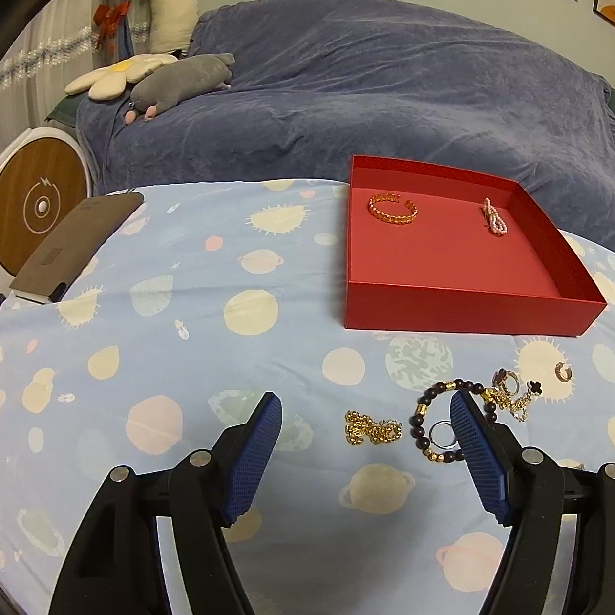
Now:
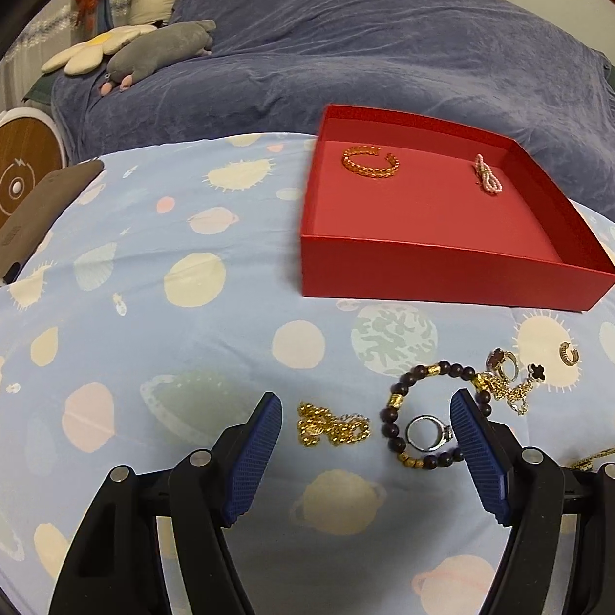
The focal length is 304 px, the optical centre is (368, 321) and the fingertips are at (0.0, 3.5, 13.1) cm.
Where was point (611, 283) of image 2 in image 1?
[600, 310]
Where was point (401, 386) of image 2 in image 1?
[425, 398]
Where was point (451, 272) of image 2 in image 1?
[463, 309]
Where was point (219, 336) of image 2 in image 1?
[276, 359]
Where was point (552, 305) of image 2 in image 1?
[549, 332]
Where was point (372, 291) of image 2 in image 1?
[400, 324]
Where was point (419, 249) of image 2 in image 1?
[439, 292]
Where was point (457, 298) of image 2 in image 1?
[469, 329]
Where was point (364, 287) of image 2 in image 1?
[394, 321]
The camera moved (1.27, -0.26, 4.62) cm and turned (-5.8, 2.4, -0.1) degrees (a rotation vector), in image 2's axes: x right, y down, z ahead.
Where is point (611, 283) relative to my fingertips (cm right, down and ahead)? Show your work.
Match in image 1: (600, 310)
Lens distortion: too large to triangulate
Estimated depth ≈ 18.3 cm
Right of the camera ≈ 19.4 cm
Down from the camera ≈ -3.1 cm
Offset = (right, down, depth) − fingertips = (19.4, -3.1, 18.3) − (0.0, 3.5, 13.1) = (19.4, -6.6, 5.2) cm
Between the fingers? no
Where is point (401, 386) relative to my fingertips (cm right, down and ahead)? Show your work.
Match in image 1: (425, 398)
Lens distortion: too large to triangulate
Estimated depth ≈ 15.9 cm
Right of the camera = (x − centre x) × depth / focal length = (401 − 368) × 15.9 / 304 = 1.7 cm
Down from the camera = (y − centre y) × depth / focal length = (386 − 321) × 15.9 / 304 = 3.4 cm
Offset = (right, down, depth) − fingertips = (1.7, 3.4, 15.9) − (0.0, 3.5, 13.1) = (1.7, -0.1, 2.8) cm
Between the fingers? no
